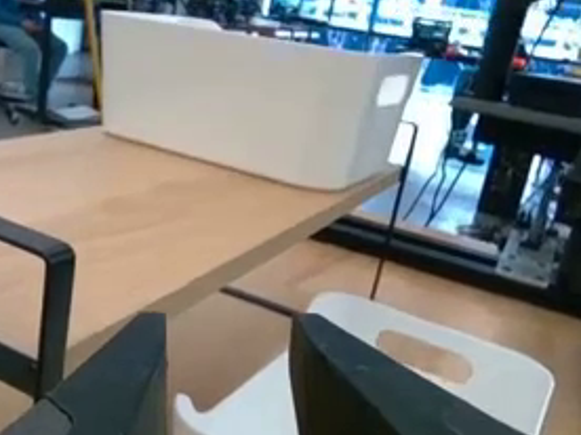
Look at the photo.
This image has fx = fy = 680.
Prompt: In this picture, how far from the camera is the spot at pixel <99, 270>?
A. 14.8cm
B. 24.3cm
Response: B

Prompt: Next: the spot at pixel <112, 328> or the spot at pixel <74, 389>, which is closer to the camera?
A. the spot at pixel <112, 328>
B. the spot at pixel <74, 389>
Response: B

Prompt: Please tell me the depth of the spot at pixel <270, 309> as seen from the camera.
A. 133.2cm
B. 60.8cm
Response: B

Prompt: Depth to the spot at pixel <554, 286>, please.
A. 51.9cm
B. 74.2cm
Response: B

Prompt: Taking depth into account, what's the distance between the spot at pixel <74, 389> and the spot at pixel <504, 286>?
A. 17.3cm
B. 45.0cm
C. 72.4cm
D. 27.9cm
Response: C

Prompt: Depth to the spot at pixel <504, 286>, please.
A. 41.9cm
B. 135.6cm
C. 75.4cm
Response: C

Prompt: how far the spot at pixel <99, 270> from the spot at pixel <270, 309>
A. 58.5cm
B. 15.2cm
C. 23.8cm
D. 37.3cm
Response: D

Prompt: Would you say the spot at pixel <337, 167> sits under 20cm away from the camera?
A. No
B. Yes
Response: A

